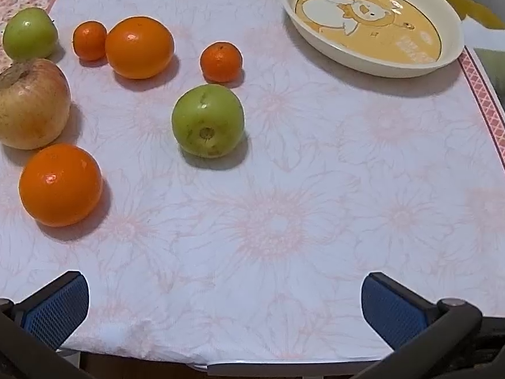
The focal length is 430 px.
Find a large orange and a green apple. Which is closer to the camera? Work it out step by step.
Large orange: at (60, 185), depth ~ 26.7 cm
Green apple: at (207, 117), depth ~ 29.5 cm
Compare the depths: 26.7 < 29.5
Answer: large orange
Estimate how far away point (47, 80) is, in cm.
29.5
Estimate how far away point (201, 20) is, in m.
0.42
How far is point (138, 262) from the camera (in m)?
0.28
